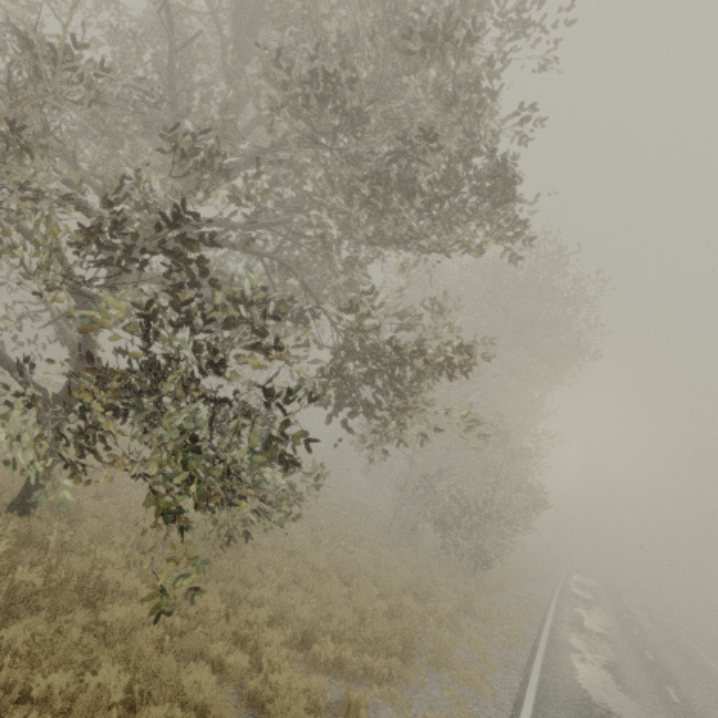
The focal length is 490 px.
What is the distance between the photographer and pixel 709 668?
21.0m

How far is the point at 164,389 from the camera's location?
5.63 metres

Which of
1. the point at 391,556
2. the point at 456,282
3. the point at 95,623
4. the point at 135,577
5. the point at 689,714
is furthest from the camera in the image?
the point at 456,282

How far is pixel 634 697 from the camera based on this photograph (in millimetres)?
12219

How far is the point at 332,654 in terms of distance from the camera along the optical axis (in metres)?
8.10

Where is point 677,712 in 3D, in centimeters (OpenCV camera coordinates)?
(822, 912, 1225)

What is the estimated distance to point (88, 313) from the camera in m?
5.84

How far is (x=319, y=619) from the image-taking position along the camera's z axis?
9.86 metres

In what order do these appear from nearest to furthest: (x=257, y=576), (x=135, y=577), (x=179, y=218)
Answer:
1. (x=179, y=218)
2. (x=135, y=577)
3. (x=257, y=576)

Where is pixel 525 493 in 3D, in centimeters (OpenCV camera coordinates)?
(755, 608, 2177)

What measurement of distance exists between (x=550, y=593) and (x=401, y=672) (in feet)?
68.3

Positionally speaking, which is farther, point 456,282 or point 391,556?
point 456,282

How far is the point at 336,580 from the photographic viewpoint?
1293 centimetres

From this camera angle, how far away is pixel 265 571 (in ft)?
38.3

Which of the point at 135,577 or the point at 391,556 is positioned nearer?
the point at 135,577

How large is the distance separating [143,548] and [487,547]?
1502 cm

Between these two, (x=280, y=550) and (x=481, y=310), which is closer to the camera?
(x=280, y=550)

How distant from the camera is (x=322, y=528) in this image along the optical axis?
1727cm

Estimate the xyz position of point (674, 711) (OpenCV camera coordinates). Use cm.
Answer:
(816, 910, 1229)

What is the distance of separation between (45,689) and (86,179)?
344 inches

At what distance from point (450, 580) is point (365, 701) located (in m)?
11.9

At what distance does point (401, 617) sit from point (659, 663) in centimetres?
1199
